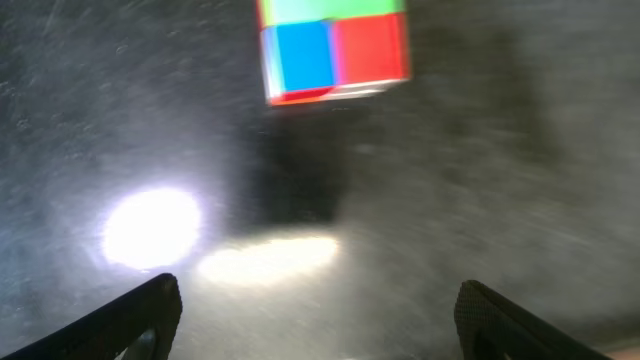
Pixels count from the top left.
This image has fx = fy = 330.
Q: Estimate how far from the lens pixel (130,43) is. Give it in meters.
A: Measured from the camera, pixel (130,43) is 0.155 m away.
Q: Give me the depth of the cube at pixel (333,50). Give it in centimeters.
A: The estimated depth of the cube at pixel (333,50) from the camera is 11.8 cm.
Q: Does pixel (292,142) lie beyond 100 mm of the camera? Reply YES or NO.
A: YES
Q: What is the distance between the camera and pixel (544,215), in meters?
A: Pixel (544,215) has a depth from the camera of 0.189 m.
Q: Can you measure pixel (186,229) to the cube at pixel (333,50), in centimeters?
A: The distance of pixel (186,229) from the cube at pixel (333,50) is about 11.3 cm.
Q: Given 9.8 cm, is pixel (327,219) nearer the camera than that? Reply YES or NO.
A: NO
